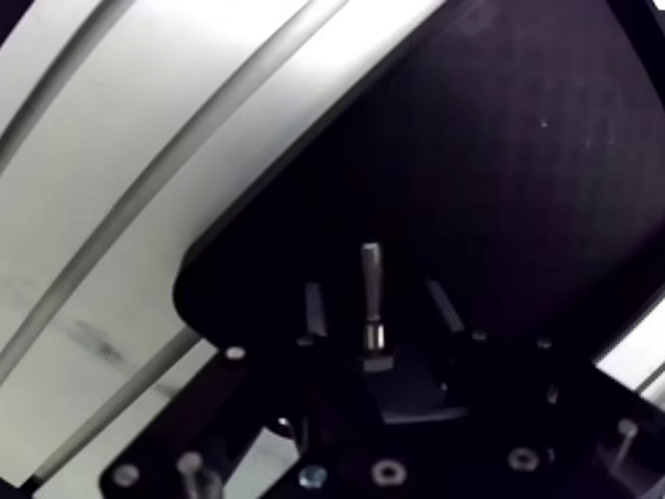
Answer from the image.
depth at the black tray near (520, 174)	7 in
the point at (53, 51) distance from the black tray near (520, 174)	7 in
closest between the point at (625, 40) and the point at (43, 417)	The point at (625, 40)
the point at (323, 329) camera distance	6 in
